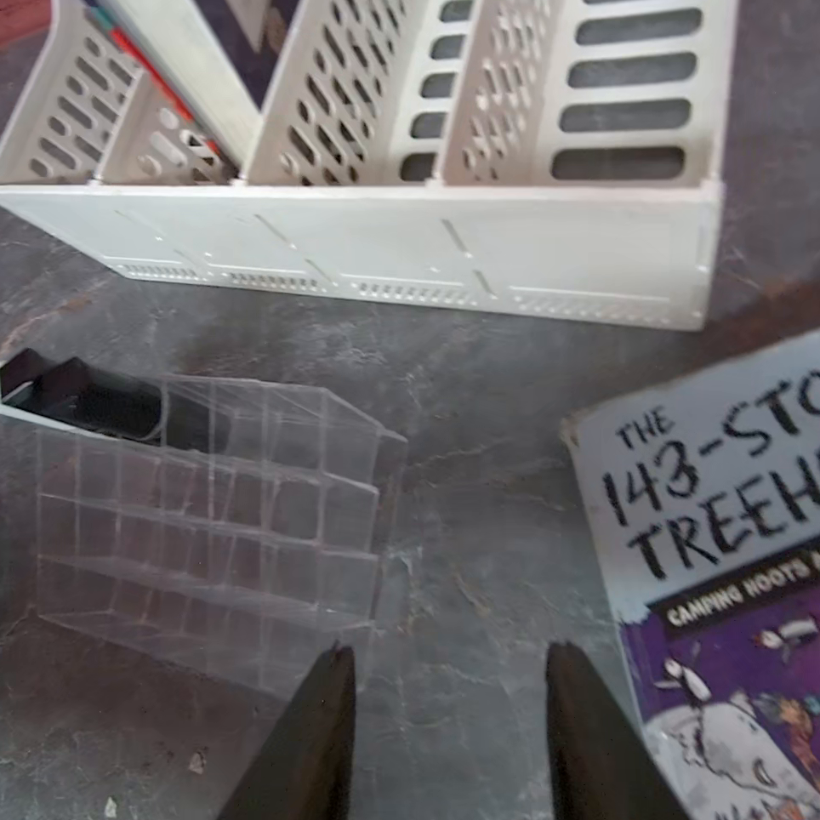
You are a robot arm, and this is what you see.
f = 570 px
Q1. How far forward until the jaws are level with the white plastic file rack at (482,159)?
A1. 16.1 centimetres.

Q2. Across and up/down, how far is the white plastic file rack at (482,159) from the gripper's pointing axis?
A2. Right: 1.4 centimetres; up: 5.3 centimetres.

